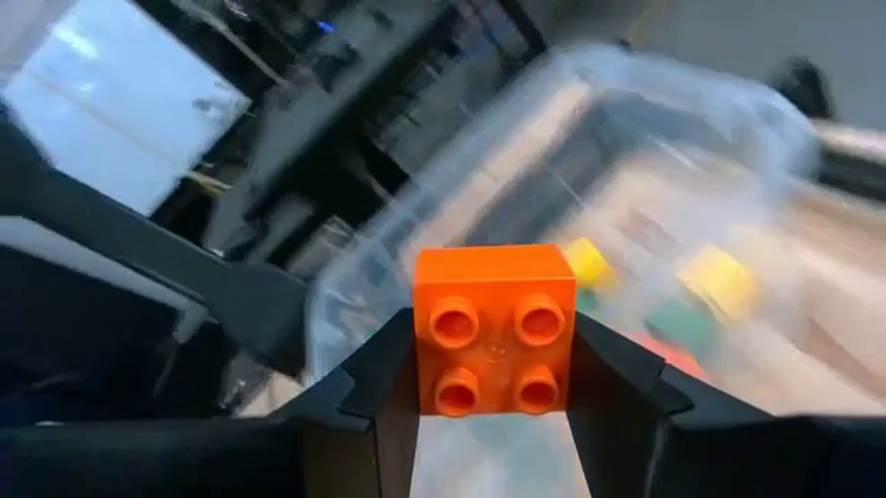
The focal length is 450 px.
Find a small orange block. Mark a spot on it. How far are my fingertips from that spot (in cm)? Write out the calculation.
Where the fingertips would meet: pixel (495, 326), depth ≈ 10.9 cm
Small orange block: pixel (493, 292), depth ≈ 8.8 cm
Forward = object depth - fingertip depth = 8.8 - 10.9 = -2.1 cm
Right of the fingertips ≈ -0.2 cm
Down from the fingertips ≈ -1.0 cm
Straight-line distance = √(forward² + right² + down²) = √((-2.1)² + (-0.2)² + (-1.0)²) = 2.3 cm
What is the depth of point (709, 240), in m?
0.309
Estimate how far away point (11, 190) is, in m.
0.322
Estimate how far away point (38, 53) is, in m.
2.088
